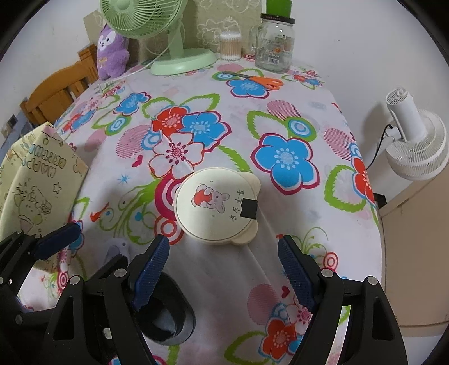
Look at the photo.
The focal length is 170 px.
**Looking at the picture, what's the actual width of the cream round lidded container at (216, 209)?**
approximately 7.3 centimetres

